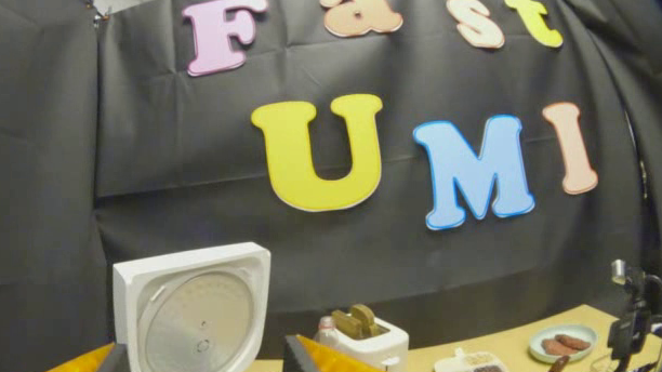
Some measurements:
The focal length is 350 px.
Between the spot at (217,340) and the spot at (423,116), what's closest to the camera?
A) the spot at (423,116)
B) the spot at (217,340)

B)

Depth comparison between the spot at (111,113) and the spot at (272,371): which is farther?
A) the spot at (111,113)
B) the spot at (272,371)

A)

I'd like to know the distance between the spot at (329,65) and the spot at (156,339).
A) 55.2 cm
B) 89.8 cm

B)

